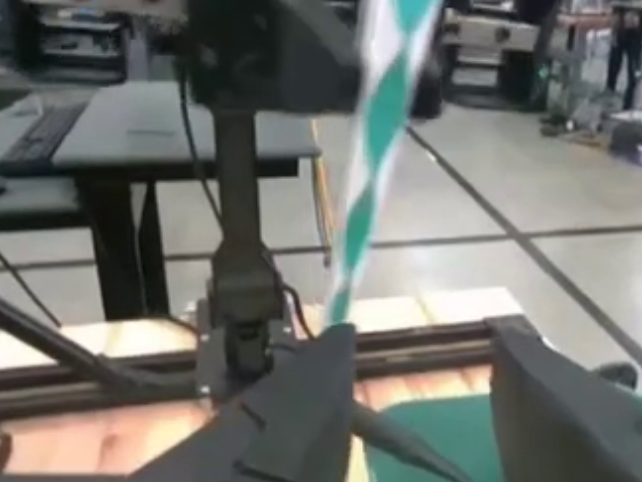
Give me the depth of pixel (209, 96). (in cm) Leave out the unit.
20.3
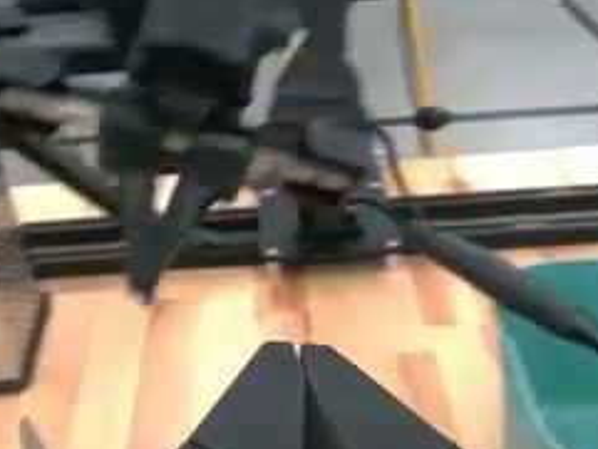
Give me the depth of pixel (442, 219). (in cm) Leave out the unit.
78.5
